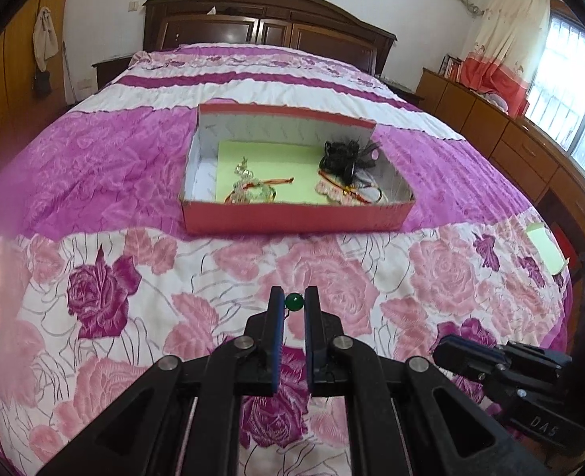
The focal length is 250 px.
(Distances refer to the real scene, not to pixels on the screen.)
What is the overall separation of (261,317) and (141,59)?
149.6 centimetres

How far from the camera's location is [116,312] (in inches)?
6.33

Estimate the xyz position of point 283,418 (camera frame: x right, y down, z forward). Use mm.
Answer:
(-6, 133, 144)

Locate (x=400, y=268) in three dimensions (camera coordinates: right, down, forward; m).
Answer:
(0.126, 0.036, 0.264)

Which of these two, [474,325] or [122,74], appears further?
[122,74]

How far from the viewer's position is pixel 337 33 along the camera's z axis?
141.1 cm

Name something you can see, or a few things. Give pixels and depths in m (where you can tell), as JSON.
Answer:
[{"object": "red box", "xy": [296, 216], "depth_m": 0.246}, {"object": "green paper", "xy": [545, 248]}]

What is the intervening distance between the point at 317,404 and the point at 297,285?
11.1cm

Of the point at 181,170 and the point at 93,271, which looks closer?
the point at 93,271

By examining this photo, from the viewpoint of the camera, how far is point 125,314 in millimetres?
163

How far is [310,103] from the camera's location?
0.613m

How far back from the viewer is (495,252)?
343mm

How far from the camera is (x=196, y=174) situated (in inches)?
12.22

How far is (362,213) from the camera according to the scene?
0.263 meters

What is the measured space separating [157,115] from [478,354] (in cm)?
61.2

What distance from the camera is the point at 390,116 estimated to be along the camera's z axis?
0.740m

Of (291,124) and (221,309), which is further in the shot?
(291,124)

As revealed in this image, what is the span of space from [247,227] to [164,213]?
0.327 feet
